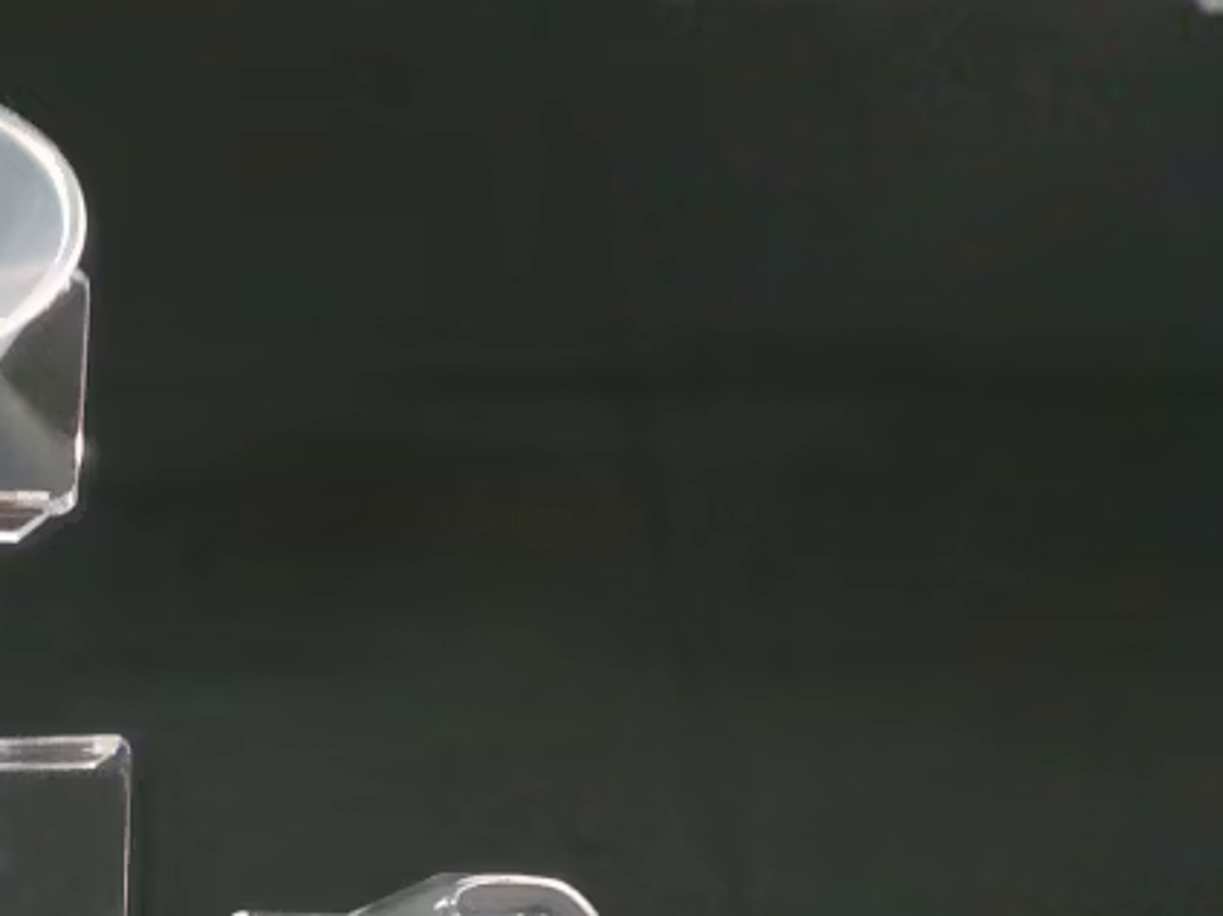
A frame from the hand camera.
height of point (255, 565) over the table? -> Its height is 0 mm.
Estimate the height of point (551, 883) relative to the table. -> Its height is 18 mm.
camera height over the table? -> The camera is at 427 mm.
